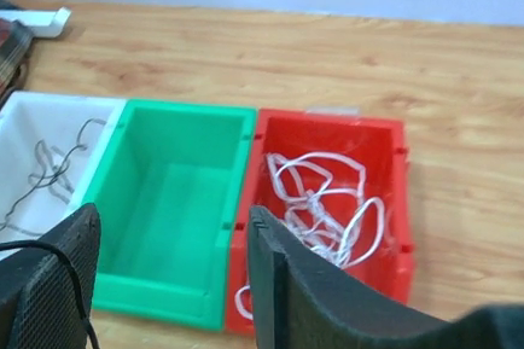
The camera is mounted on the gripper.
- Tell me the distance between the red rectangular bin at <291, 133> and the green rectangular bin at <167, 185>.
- My estimate is 0.132 meters.
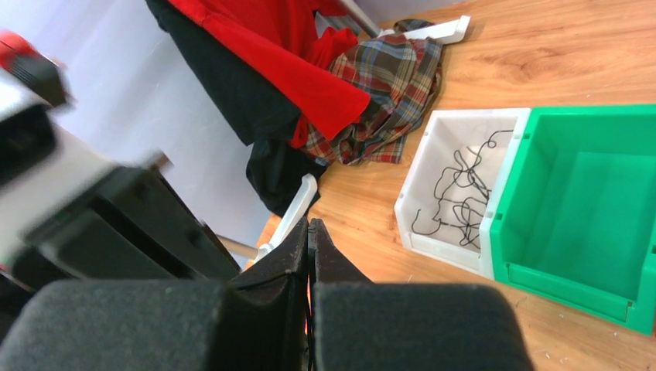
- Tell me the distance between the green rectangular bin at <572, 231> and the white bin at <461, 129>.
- My estimate is 0.168 meters.
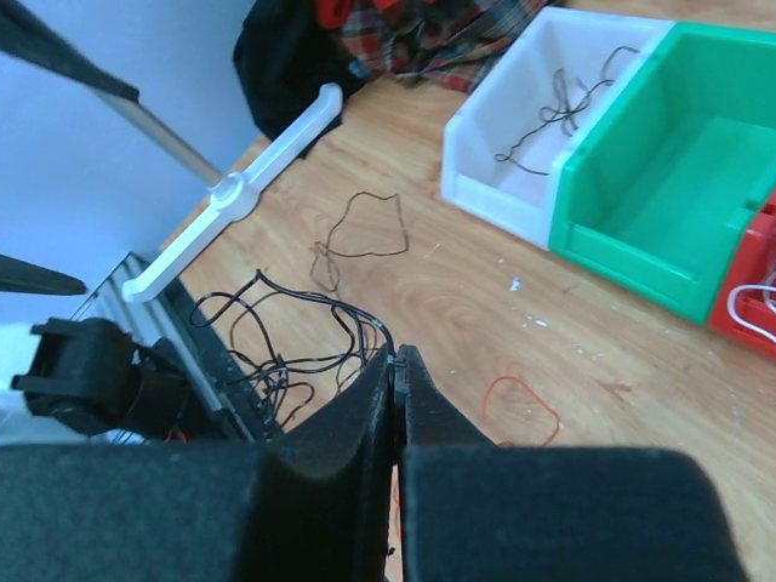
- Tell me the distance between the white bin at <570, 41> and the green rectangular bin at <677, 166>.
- My estimate is 0.143 meters.
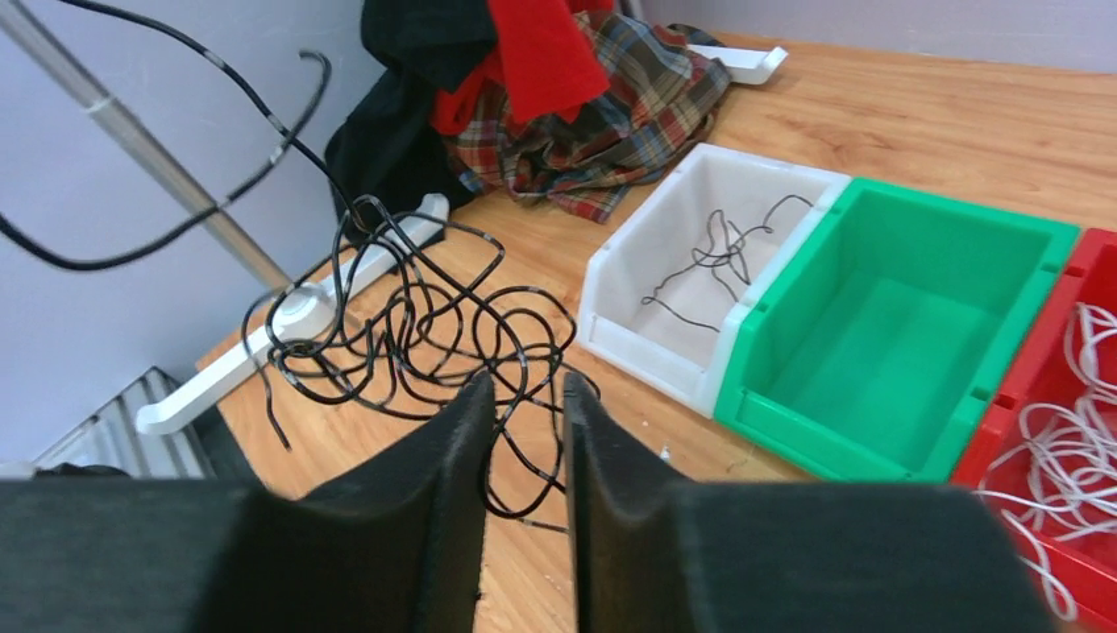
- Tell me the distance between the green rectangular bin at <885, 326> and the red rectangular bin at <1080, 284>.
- My estimate is 0.111 meters.
